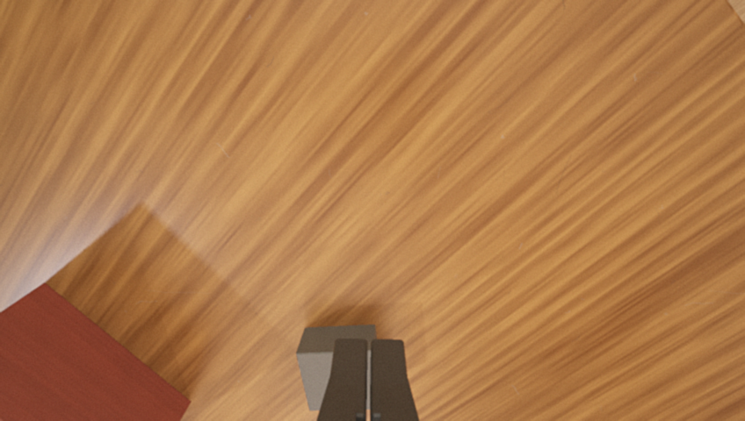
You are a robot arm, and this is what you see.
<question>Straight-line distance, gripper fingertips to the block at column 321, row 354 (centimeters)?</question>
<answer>14.9 cm</answer>
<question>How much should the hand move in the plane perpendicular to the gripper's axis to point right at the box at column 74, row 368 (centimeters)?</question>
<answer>left by 18.9 cm, down by 10.9 cm</answer>
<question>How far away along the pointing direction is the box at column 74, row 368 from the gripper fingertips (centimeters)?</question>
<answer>11.5 cm</answer>
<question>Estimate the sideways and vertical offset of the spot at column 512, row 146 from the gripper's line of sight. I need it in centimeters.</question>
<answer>right by 7.5 cm, up by 3.3 cm</answer>
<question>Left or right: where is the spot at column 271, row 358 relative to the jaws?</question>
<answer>left</answer>
